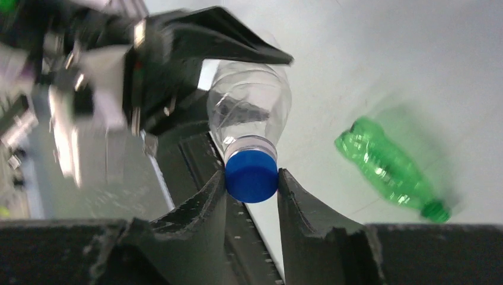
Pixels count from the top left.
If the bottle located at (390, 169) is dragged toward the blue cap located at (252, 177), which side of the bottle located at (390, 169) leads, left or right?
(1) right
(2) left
(2)
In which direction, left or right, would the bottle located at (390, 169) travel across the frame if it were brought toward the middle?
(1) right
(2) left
(2)
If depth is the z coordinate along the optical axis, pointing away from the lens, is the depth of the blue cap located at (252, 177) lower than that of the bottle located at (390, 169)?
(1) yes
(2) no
(1)
